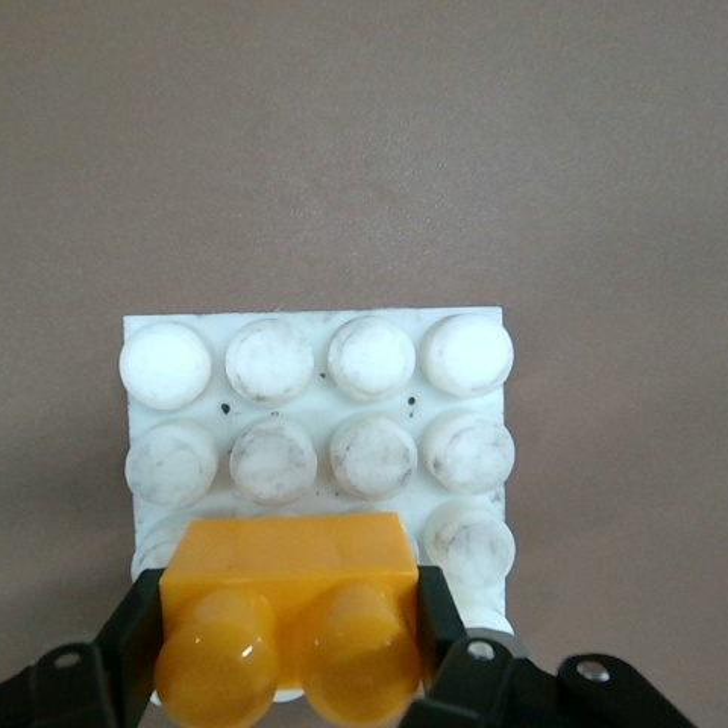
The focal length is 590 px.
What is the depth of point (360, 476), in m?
0.176
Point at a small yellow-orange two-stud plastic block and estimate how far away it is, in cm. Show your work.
Pixel: (301, 602)
Endpoints: (284, 518), (288, 689)
Size in pixels = √((288 - 284)² + (689 - 518)²) = 171 px
Real size ≈ 4.4 cm
Depth = focal length × real size / size in pixels = 590 × 4.4 / 171 = 15.2 cm
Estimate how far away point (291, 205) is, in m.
0.199
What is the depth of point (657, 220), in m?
0.212
